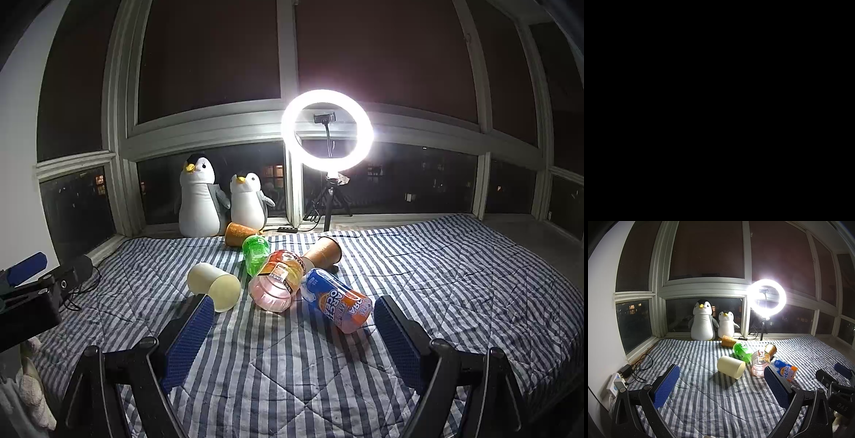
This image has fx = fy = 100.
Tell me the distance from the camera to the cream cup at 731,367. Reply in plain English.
The range from the camera to the cream cup at 731,367 is 37.2 cm.
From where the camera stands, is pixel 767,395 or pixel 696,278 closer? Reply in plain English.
Pixel 767,395 and pixel 696,278 differ in depth, and the closer of them is pixel 767,395.
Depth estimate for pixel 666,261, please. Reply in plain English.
Pixel 666,261 sits 59.3 cm from the camera.
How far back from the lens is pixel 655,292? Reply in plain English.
From where the picture was taken, pixel 655,292 is about 65.6 cm away.
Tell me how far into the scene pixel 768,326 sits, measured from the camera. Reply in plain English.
The distance from the camera to pixel 768,326 is 88.2 cm.
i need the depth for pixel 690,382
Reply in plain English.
Relative to the camera, pixel 690,382 sits at a depth of 35.6 cm.
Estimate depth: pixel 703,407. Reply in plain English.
Pixel 703,407 has a depth from the camera of 25.6 cm.
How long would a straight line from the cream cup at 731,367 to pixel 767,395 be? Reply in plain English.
The vector from the cream cup at 731,367 to pixel 767,395 has a length of 17.5 cm.
